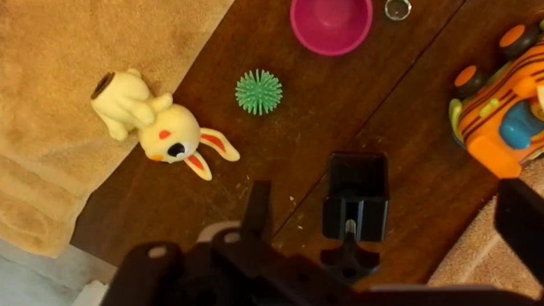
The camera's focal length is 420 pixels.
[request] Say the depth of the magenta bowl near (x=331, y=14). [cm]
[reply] Its depth is about 32.4 cm.
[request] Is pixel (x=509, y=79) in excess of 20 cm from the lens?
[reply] yes
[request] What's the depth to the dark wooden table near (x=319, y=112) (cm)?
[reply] The dark wooden table near (x=319, y=112) sits about 38.2 cm away.
